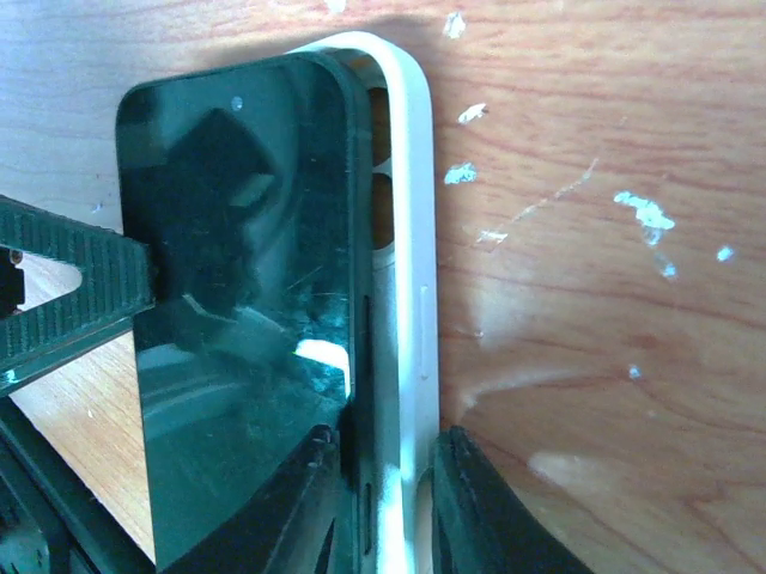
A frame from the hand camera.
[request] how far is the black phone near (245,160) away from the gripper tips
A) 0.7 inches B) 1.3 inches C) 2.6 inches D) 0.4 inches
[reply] C) 2.6 inches
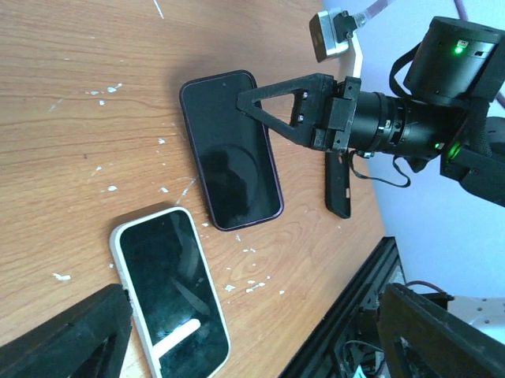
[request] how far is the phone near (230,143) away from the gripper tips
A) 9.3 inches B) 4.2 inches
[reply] A) 9.3 inches
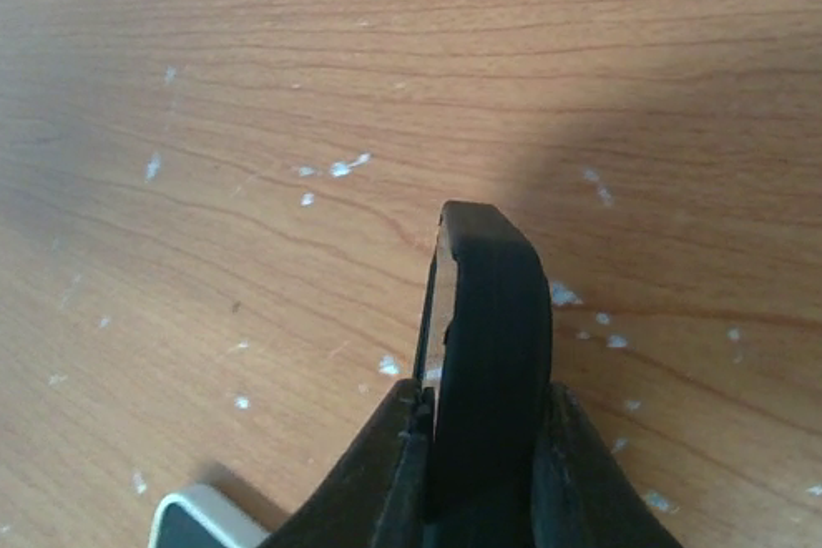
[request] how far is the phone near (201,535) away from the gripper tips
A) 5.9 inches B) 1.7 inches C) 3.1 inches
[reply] A) 5.9 inches
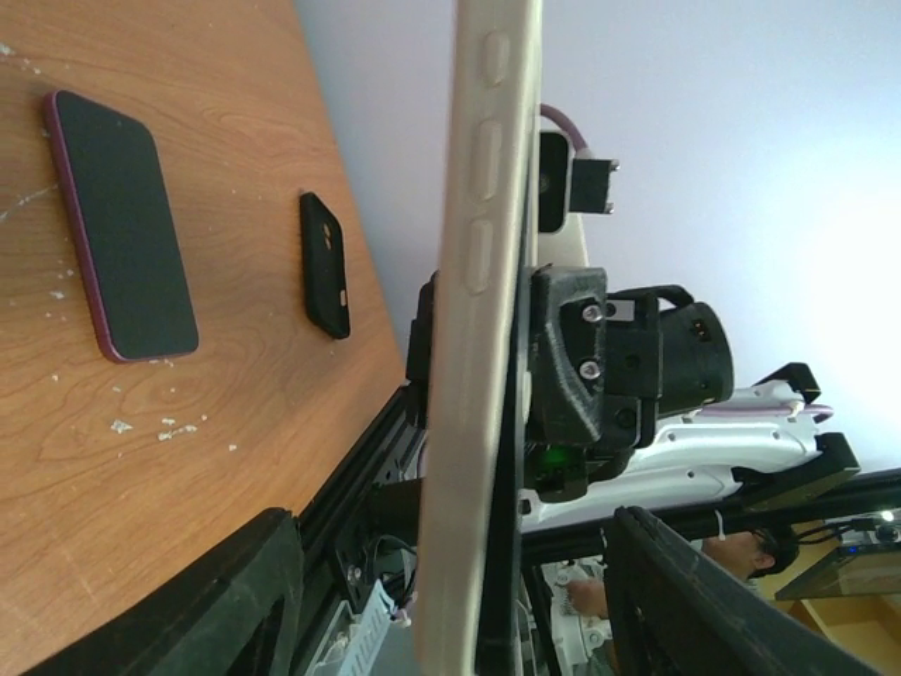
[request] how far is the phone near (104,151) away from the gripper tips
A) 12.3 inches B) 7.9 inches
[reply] A) 12.3 inches
